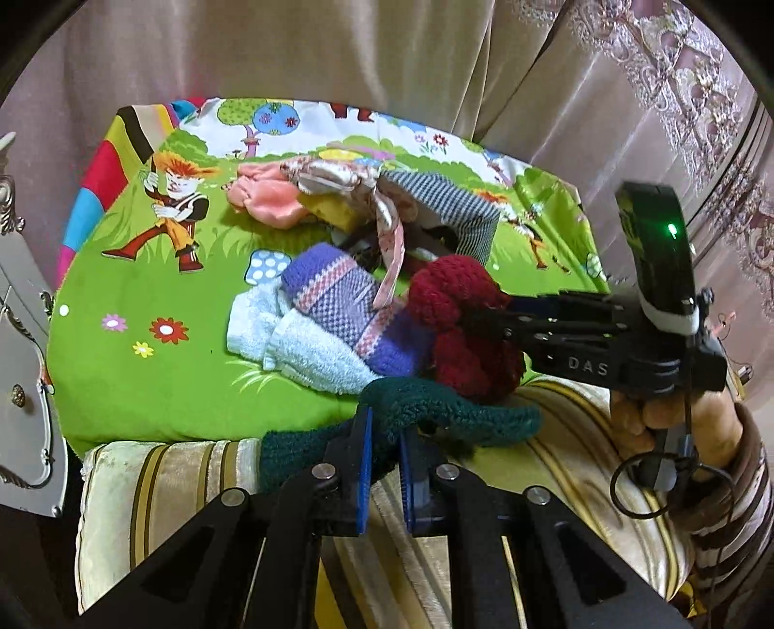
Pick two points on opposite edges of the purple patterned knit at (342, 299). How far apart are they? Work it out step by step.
Actual span: about 12.8 cm
Edges: (296, 257), (420, 372)
Apparent span = sqrt((420 - 296)^2 + (372 - 257)^2) = 169 px
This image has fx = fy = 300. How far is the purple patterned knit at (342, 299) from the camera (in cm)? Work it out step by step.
Depth = focal length * actual span / apparent span = 300 * 12.8 / 169 = 22.7 cm
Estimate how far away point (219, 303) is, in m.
0.24
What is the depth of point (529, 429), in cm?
12.9
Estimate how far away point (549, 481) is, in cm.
14.7
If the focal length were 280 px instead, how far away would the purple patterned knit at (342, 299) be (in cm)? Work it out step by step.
Depth = focal length * actual span / apparent span = 280 * 12.8 / 169 = 21.2 cm
